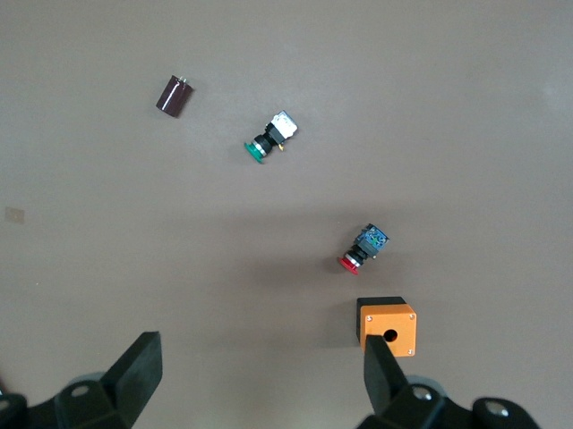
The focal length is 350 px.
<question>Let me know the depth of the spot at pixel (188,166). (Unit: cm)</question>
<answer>Around 53.2 cm.</answer>
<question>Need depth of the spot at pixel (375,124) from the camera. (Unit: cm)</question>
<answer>It's roughly 52.3 cm from the lens.</answer>
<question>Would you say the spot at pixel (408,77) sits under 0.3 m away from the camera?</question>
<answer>No</answer>
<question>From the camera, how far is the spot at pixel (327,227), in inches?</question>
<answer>21.7 in or so.</answer>
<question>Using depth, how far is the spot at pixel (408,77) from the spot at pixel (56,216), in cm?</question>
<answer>Looks like 58.4 cm.</answer>
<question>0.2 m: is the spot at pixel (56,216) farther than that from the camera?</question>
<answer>Yes</answer>
